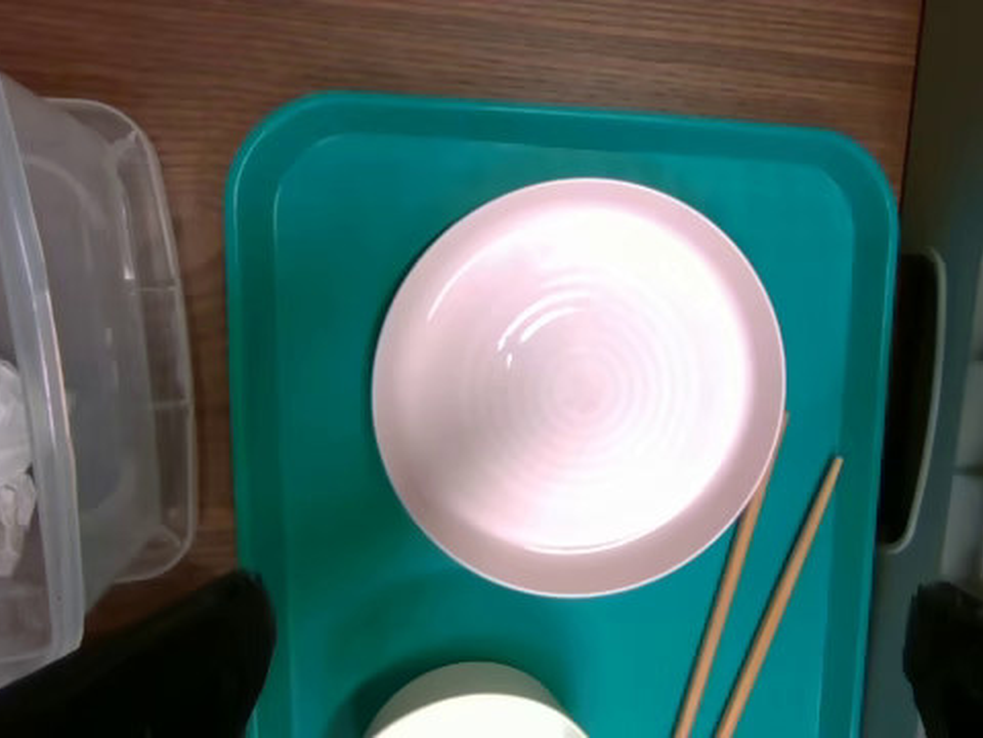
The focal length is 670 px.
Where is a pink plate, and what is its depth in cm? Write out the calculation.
Pixel: (578, 376)
Endpoints: (578, 179), (578, 595)
Apparent size = 595 - 179 = 416 px
Actual size ~ 18.6 cm
Distance = focal length * actual size / apparent size = 670 * 18.6 / 416 = 30.0 cm
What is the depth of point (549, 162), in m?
0.30
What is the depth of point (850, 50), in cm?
32.6
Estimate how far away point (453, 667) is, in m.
0.31
